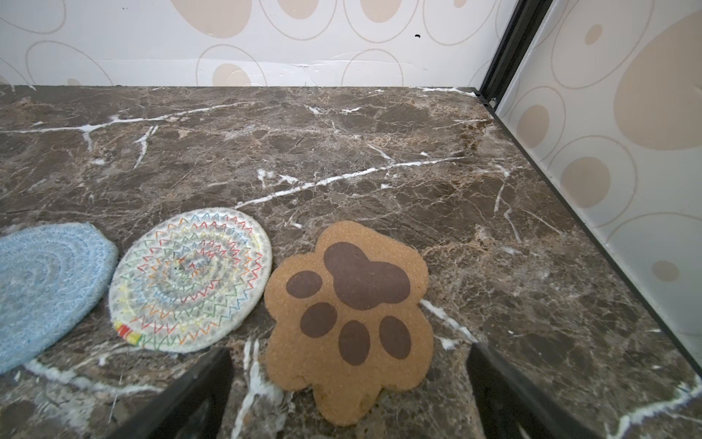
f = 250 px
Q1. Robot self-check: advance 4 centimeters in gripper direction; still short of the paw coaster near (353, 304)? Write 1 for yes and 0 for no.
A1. 1

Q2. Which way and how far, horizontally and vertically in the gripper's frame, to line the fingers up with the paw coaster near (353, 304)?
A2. right 0.3 centimeters and down 4.0 centimeters

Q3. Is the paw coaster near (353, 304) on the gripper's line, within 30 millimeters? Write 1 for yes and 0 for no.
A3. 0

